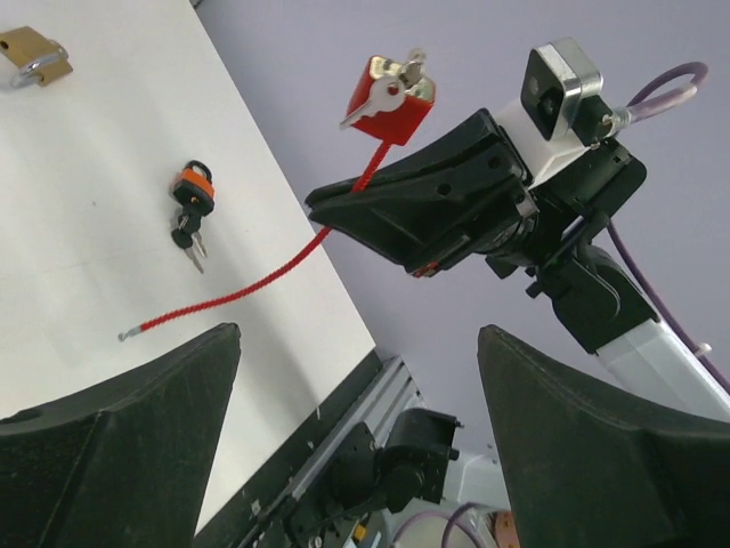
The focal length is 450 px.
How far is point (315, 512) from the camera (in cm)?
45.4
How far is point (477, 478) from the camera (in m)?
0.419
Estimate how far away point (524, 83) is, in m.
0.260
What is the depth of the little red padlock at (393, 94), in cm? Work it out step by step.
Actual size ≈ 3.4 cm
Opposite edges: (359, 80), (429, 109)
Apparent size = √((429 − 359)² + (109 − 80)²) = 76 px
Depth = focal length × actual size / apparent size = 450 × 3.4 / 76 = 20.1 cm
